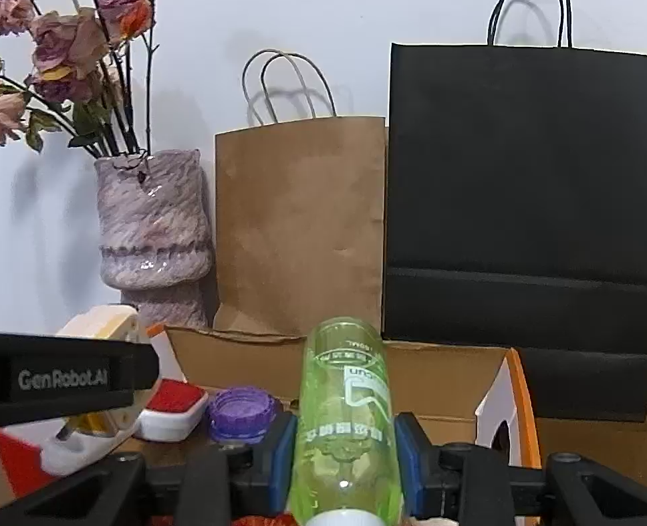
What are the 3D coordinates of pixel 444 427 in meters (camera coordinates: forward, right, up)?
(0.389, 0.100, -0.136)

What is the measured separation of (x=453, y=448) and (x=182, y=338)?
15.66 inches

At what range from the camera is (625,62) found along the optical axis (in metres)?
0.33

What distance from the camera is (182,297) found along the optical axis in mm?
542

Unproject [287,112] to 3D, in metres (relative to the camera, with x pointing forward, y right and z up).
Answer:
(0.548, -0.042, 0.171)

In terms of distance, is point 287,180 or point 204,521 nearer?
point 204,521

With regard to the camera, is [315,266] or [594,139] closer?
[594,139]

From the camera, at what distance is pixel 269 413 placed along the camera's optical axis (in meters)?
0.38

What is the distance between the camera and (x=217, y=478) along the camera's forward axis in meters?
0.08

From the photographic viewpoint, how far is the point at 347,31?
19.98 inches

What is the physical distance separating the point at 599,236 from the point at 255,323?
1.163 ft

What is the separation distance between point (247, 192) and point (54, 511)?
0.48 metres

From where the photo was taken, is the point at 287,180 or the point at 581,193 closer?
the point at 581,193

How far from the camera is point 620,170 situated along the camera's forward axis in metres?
0.35

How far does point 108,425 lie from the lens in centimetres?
14.1

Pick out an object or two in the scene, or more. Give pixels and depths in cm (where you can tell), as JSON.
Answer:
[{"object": "green transparent bottle", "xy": [344, 412]}, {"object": "purple lid", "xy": [240, 412], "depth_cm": 37.9}]

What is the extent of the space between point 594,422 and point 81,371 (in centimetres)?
41.3

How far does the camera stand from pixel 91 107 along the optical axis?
45.8cm
